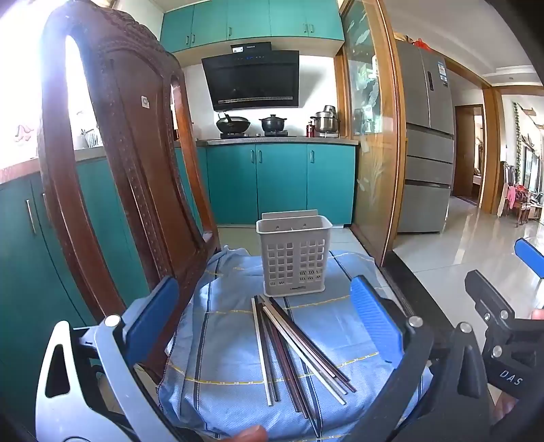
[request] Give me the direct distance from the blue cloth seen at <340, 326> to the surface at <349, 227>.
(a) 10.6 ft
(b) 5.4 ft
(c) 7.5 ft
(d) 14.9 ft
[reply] (b)
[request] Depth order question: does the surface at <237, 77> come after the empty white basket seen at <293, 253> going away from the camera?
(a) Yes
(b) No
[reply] (a)
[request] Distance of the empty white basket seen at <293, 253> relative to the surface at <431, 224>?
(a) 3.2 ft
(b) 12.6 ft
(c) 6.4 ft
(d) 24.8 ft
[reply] (c)
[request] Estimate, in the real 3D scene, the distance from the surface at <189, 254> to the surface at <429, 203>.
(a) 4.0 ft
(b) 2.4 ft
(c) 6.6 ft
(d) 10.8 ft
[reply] (c)
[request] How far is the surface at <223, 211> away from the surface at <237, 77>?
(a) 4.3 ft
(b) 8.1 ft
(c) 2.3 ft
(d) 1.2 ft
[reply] (a)
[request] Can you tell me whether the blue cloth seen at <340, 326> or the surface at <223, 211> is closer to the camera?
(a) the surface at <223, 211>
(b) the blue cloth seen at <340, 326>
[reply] (b)
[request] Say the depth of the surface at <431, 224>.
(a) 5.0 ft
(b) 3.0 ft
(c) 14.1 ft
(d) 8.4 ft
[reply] (a)
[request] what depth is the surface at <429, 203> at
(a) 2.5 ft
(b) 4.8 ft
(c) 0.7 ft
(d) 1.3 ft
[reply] (b)
